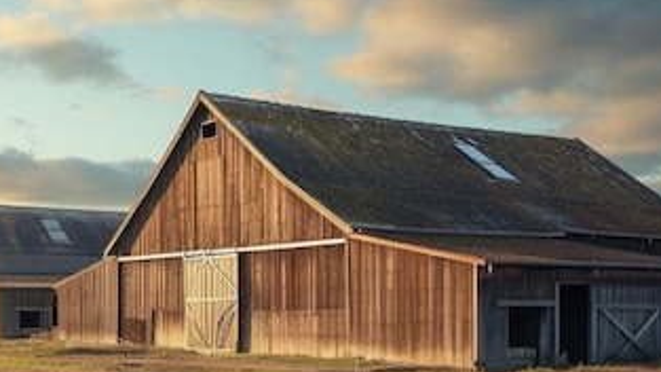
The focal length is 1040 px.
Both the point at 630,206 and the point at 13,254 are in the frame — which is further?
the point at 13,254

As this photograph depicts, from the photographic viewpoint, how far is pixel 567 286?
3363 centimetres

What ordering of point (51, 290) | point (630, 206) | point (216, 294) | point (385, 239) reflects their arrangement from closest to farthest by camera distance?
point (385, 239) → point (216, 294) → point (630, 206) → point (51, 290)

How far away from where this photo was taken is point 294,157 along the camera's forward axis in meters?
39.4

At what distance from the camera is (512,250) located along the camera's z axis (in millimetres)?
33713

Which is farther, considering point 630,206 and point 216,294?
point 630,206

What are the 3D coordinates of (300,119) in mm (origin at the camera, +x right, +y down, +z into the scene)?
(-1261, -2782, 43825)

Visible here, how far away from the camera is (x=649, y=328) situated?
34.3 metres

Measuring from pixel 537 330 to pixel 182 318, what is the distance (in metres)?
16.4

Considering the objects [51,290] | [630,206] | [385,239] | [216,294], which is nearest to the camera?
[385,239]

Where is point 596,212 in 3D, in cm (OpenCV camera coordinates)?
(1098, 113, 4499)

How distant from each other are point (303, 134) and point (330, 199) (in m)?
6.50

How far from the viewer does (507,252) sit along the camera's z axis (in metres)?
32.6

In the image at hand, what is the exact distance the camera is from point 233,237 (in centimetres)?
4005

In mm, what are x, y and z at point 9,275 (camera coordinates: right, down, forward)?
(-20454, 5717, 64449)

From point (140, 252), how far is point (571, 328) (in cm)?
1909

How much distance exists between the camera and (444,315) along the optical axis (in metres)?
31.1

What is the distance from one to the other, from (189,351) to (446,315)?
1387cm

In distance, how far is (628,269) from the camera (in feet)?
110

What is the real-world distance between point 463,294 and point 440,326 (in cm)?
136

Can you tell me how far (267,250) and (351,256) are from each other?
4.87 m

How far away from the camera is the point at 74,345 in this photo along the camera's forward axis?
4645cm
